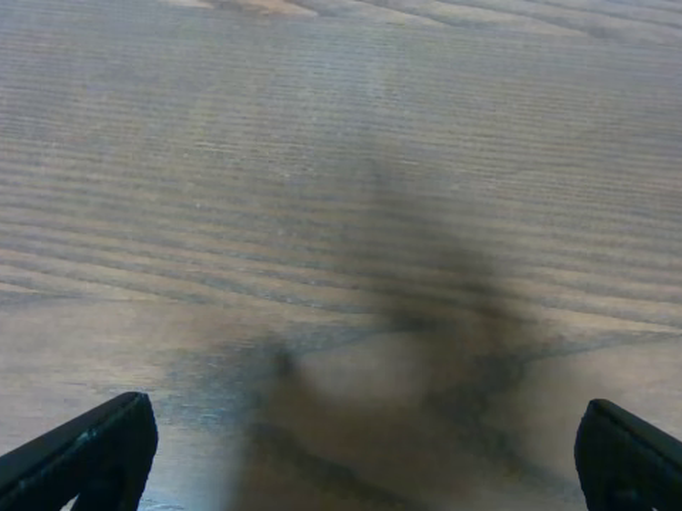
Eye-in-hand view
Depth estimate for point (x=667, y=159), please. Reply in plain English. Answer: It's about 22.2 centimeters away.
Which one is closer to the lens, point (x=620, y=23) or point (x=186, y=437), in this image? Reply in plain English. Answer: Point (x=186, y=437) is closer.
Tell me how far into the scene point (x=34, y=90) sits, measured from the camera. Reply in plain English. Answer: Looks like 23.8 centimeters.
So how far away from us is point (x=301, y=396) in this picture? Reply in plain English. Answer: Depth: 17.2 centimeters.
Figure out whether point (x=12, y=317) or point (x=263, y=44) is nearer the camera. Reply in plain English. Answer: Point (x=12, y=317) sits closer.
